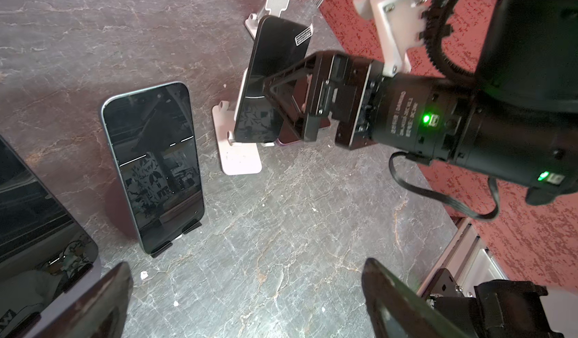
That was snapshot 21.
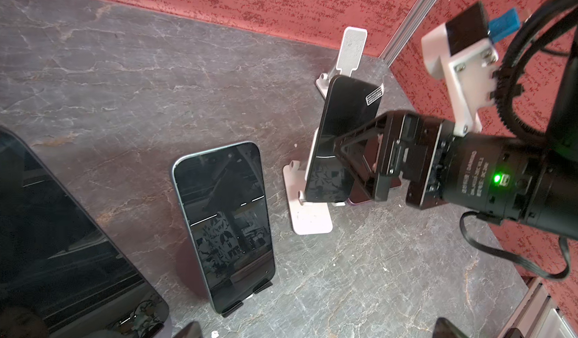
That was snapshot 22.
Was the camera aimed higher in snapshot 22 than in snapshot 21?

yes

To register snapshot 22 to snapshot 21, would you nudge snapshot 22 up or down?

up

